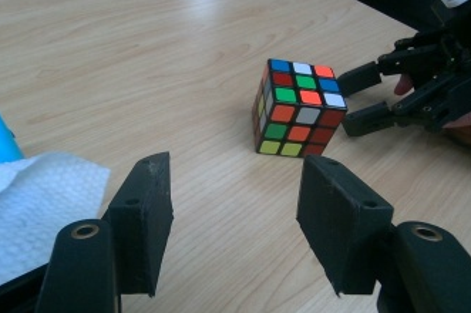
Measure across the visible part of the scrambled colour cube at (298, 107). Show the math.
True size ≈ 7.5 cm
Endpoints: (292, 156), (305, 64)
Size in pixels = √((305 - 292)² + (156 - 64)²) = 93 px
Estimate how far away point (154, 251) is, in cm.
8.3
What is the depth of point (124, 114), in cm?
27.1
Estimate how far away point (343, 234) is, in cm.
7.7
